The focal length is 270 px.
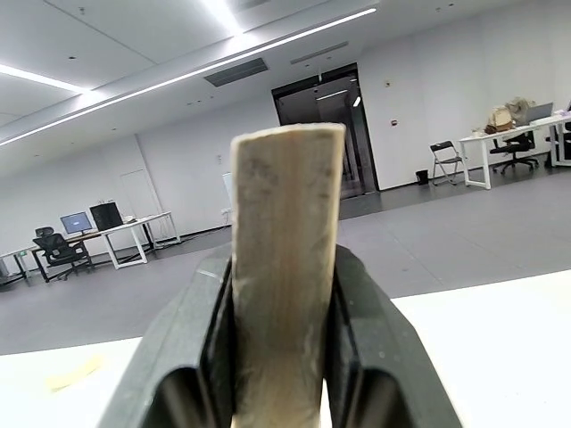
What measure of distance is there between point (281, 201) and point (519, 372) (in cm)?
31.0

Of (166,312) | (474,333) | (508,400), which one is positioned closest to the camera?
(166,312)

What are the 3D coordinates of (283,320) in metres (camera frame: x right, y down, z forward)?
(0.000, 0.022, 0.065)

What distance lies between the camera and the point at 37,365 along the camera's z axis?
478mm

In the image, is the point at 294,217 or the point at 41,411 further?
the point at 41,411

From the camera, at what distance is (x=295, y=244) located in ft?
0.204

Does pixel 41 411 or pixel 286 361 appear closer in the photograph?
pixel 286 361

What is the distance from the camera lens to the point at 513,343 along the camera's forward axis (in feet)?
0.891

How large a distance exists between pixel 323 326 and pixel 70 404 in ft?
1.524

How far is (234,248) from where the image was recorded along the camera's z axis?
0.209 ft

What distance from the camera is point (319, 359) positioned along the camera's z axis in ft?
0.222

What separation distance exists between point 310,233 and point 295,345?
1.11 inches

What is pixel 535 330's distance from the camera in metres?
0.280

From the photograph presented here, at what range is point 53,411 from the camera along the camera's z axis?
0.351m

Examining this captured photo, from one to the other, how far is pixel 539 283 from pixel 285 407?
1.411 feet

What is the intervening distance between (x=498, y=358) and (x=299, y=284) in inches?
11.99

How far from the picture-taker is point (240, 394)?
6.9cm

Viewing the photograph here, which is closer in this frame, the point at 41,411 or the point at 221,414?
the point at 221,414

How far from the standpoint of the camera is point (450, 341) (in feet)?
0.969

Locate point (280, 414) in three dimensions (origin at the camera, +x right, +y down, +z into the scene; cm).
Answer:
(-0.1, 4.8, 7.1)

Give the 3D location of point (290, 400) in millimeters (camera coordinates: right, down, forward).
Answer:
(2, 44, 70)

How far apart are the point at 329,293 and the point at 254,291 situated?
0.060 ft

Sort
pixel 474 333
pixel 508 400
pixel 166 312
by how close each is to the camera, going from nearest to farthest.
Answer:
pixel 166 312 → pixel 508 400 → pixel 474 333
